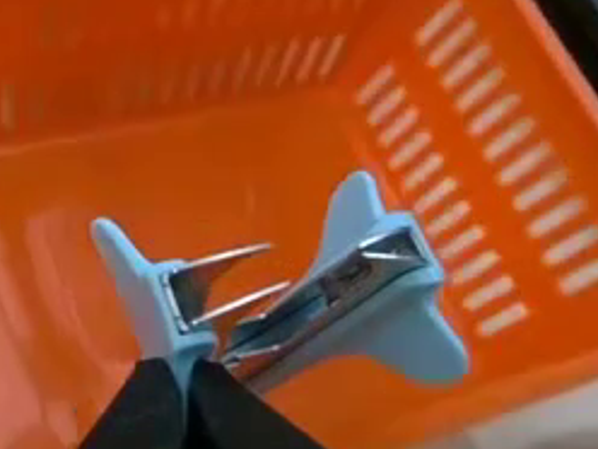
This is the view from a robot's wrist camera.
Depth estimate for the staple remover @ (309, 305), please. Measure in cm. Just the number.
12.7
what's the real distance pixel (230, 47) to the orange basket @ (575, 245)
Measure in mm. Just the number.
89
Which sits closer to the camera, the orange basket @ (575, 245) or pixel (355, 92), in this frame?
orange basket @ (575, 245)
